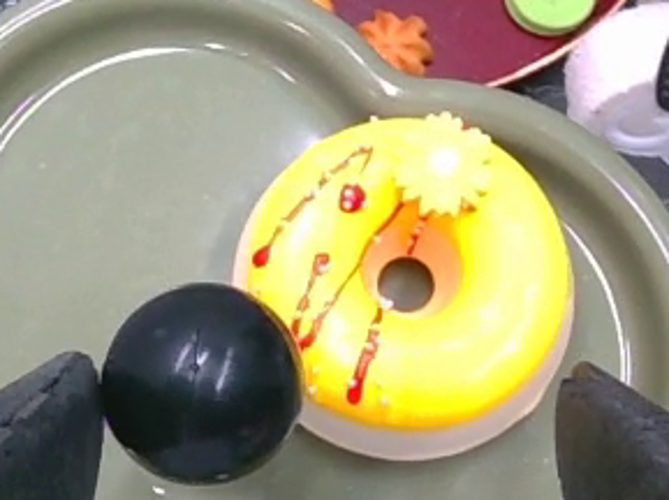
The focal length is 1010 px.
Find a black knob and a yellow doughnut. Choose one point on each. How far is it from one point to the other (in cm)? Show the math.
Black knob: pixel (197, 371), depth ≈ 13.5 cm
Yellow doughnut: pixel (429, 373), depth ≈ 18.4 cm
Offset across the image ≈ 3.6 cm
Depth offset = 18.4 − 13.5 = 4.9 cm
Total distance = √(offset across the image² + depth offset²) = √(3.6² + 4.9²) = 6.1 cm
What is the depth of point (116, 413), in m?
0.139
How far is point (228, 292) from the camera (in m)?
0.143
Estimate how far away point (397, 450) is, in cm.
19.7
